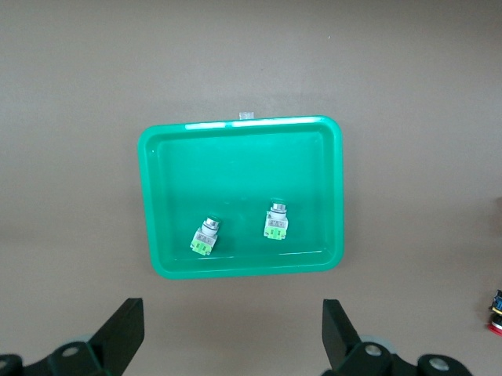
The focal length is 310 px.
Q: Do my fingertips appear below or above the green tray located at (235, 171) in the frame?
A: Below.
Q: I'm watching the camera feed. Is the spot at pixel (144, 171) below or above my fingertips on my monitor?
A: Above.
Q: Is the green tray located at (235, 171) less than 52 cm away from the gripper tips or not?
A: Yes.
